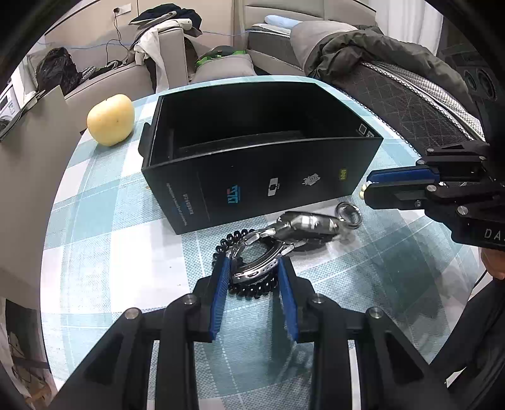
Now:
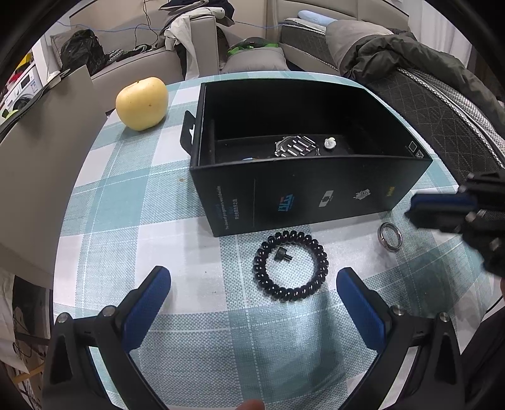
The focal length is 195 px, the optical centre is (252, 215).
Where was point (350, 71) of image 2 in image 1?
[314, 71]
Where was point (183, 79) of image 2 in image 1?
[153, 92]
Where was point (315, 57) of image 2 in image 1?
[281, 61]
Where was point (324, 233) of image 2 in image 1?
hidden
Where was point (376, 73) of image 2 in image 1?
[340, 70]
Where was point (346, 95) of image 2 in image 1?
[299, 91]
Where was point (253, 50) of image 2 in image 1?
[221, 59]
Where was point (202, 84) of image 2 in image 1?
[160, 96]
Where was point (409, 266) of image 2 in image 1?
[375, 246]
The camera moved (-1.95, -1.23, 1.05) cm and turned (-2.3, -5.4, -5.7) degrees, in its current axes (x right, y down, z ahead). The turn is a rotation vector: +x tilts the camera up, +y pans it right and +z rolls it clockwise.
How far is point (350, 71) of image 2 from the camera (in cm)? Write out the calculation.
Same point in image 1: (314, 71)
Lens distortion: too large to triangulate
Estimated depth ≈ 53.1 cm
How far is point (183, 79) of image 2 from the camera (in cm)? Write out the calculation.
Same point in image 1: (153, 92)
Lens distortion: too large to triangulate
Estimated depth ≈ 93.9 cm
